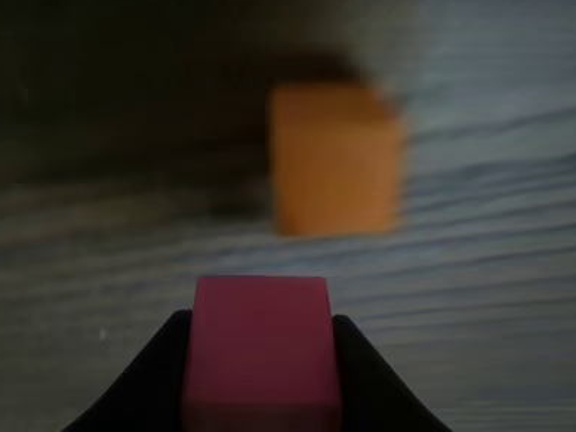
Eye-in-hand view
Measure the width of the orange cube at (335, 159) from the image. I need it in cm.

Just about 2.7 cm.

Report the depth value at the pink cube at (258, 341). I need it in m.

It's 0.083 m away.

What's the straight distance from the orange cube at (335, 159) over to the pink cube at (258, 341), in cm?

Around 3.8 cm, point to point.

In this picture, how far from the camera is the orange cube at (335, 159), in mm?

96 mm.

